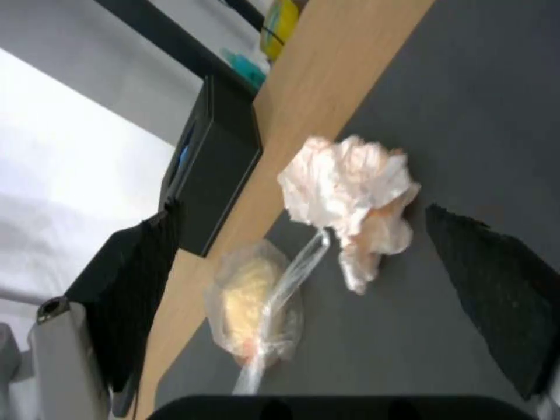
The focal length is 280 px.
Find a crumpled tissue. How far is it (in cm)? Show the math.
Position in the image: (350, 192)
Endpoints: (308, 138), (402, 251)
Apparent size = √((402 - 308)² + (251 - 138)²) = 147 px
Physical size ≈ 11.6 cm
Depth = focal length · physical size / apparent size = 280 · 11.6 / 147 = 22.1 cm
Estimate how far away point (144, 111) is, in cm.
58.1
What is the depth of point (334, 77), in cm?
34.4
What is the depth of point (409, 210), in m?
0.215
